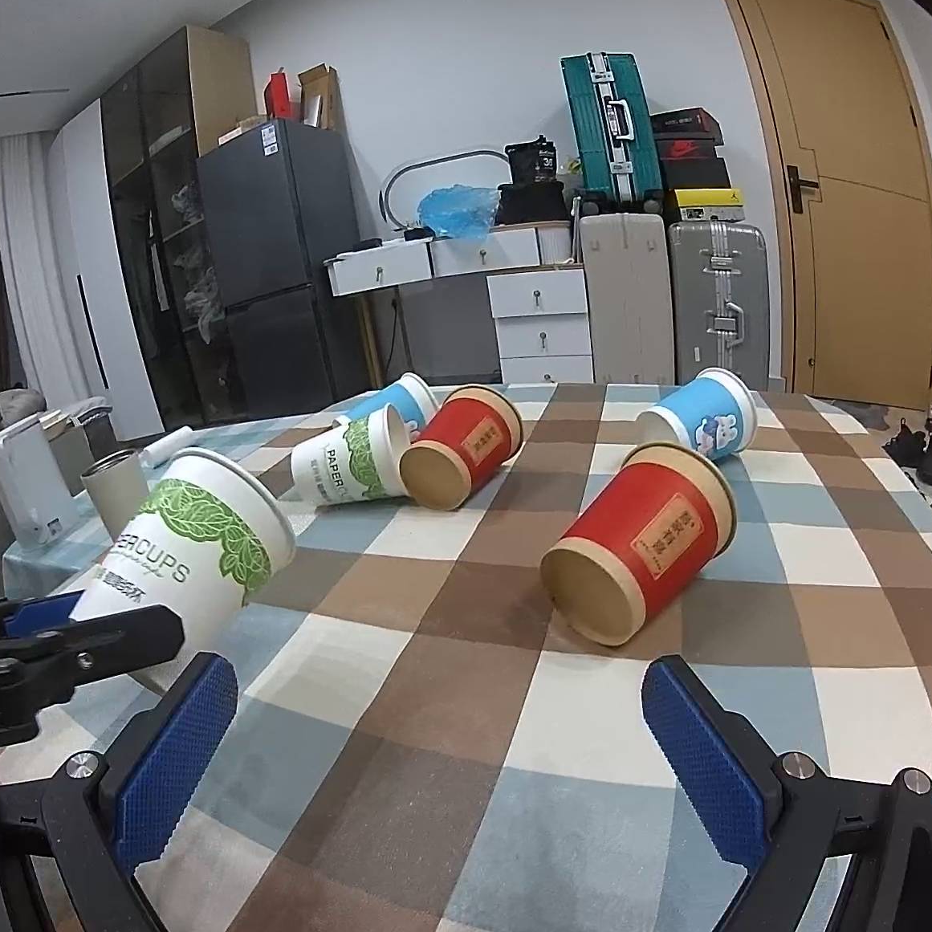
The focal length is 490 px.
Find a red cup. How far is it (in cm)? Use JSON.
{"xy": [472, 435], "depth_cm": 35.2}
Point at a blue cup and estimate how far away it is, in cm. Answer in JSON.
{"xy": [708, 417], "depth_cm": 32.5}
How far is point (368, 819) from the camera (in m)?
0.161
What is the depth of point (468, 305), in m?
2.013
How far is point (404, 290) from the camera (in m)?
2.065
